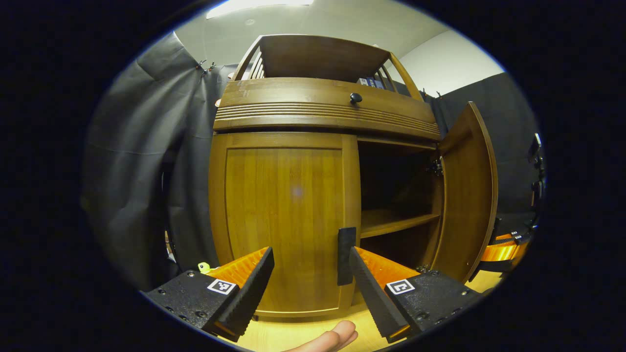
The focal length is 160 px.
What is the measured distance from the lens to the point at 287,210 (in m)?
0.245

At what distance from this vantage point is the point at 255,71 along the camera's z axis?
0.418m

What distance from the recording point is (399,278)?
0.241ft

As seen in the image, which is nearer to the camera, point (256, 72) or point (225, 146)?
point (225, 146)

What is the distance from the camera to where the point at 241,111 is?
0.243 metres

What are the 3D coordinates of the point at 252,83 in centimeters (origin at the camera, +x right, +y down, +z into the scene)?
(-12.7, -22.8, 25.6)

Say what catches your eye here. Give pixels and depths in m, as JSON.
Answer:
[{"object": "shelf", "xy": [398, 222], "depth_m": 0.319}, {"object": "black knob", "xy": [355, 98], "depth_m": 0.261}, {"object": "wooden shoe cabinet", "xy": [323, 110], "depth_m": 0.265}]

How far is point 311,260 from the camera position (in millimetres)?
242

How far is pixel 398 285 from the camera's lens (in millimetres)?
61

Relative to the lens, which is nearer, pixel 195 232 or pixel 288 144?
pixel 288 144

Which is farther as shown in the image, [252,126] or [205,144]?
[205,144]

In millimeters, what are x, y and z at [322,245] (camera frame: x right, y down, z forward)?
(17, 132, 248)

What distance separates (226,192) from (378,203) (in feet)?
1.934

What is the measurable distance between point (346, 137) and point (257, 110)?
0.172 metres

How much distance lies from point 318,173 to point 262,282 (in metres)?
0.200

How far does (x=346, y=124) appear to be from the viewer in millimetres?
267

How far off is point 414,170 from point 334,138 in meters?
0.332

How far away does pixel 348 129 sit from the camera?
27.5 centimetres
